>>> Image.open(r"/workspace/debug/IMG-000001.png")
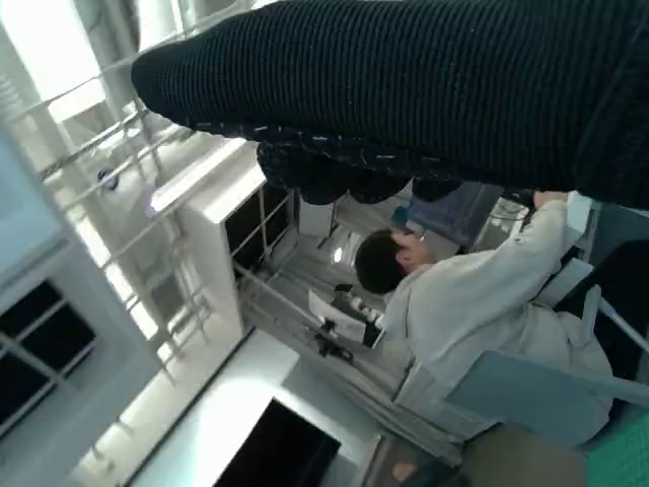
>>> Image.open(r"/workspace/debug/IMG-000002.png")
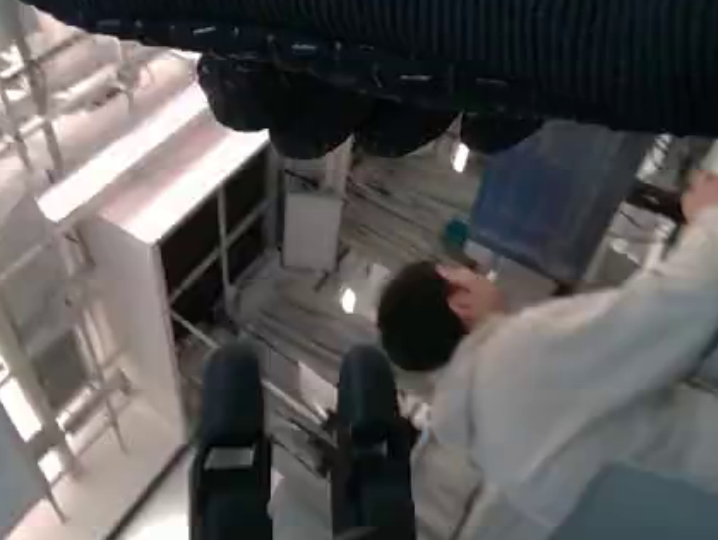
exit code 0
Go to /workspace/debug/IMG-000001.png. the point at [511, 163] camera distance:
0.06 metres
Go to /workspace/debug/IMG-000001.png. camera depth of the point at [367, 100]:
0.07 metres
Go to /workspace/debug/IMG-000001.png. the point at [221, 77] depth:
0.08 metres
